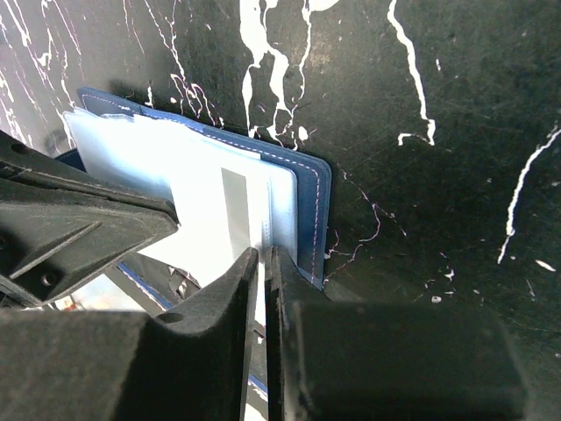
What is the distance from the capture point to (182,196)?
16.7 centimetres

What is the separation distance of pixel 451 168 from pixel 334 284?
0.073 metres

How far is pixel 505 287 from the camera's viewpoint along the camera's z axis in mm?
99

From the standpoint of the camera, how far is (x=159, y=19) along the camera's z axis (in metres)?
0.136

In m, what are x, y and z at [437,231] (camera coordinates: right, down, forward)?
(0.047, 0.005, 0.104)

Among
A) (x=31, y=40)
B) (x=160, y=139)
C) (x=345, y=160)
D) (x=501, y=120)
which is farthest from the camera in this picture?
(x=31, y=40)

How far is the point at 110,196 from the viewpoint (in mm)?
169

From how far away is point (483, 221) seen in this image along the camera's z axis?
0.306 ft

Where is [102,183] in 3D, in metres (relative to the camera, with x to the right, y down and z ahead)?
(-0.088, -0.015, 0.170)

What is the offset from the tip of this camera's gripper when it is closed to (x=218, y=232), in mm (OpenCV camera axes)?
(-22, -8, 16)

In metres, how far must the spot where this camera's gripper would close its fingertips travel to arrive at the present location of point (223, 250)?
0.030

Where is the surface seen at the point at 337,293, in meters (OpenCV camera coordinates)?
(0.024, 0.034, 0.149)

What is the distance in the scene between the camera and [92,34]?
0.566 feet

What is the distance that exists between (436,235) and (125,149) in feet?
0.469

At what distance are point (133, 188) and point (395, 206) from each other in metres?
0.135

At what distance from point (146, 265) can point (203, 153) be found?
0.198m

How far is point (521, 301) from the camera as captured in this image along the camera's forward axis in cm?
9.8

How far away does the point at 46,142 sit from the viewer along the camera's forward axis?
312 mm

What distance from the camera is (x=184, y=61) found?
138 mm

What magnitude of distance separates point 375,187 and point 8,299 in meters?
0.181

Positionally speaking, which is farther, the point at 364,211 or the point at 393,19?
the point at 364,211

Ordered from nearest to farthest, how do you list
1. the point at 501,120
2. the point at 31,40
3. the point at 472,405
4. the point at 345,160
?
the point at 472,405, the point at 501,120, the point at 345,160, the point at 31,40

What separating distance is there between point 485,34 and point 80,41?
0.195 m

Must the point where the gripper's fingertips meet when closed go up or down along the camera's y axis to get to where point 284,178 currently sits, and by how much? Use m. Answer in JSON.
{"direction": "up", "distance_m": 0.030}

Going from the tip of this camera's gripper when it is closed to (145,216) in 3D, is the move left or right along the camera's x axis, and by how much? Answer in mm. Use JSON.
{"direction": "left", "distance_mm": 58}

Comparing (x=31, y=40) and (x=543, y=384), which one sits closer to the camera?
(x=543, y=384)

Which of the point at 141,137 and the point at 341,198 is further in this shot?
the point at 141,137
